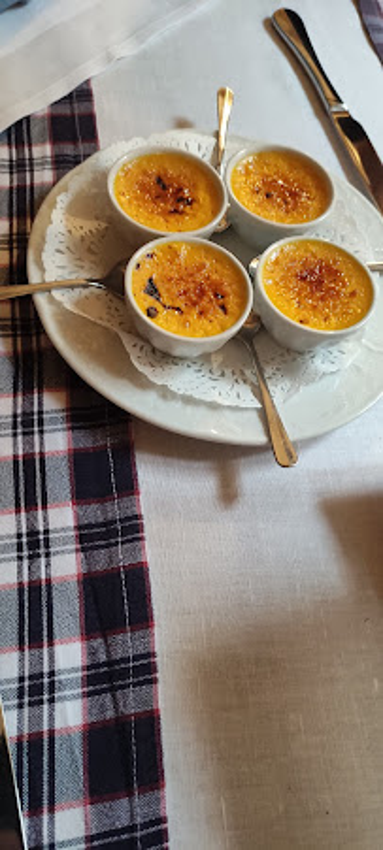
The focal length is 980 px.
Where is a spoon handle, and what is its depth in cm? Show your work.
Pixel: (274, 419)
Edge pixels: (251, 343), (287, 464)
Size in pixels = √((287 − 251)² + (464 − 343)²) = 126 px
Real size ≈ 7.0 cm
Distance from the camera = focal length × real size / size in pixels = 980 × 7.0 / 126 = 54.4 cm
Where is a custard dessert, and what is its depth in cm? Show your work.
Pixel: (189, 289)
Edge pixels: (133, 272), (246, 304)
Size in pixels = √((246 − 133)² + (304 − 272)²) = 117 px
Real size ≈ 7.0 cm
Distance from the camera = focal length × real size / size in pixels = 980 × 7.0 / 117 = 58.6 cm
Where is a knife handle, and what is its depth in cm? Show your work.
Pixel: (306, 55)
Edge pixels: (280, 10), (346, 112)
Size in pixels = √((346 − 280)² + (112 − 10)²) = 121 px
Real size ≈ 9.7 cm
Distance from the camera = focal length × real size / size in pixels = 980 × 9.7 / 121 = 78.6 cm
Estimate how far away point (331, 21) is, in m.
0.817
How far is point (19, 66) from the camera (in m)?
0.694
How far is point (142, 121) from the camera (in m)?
0.701
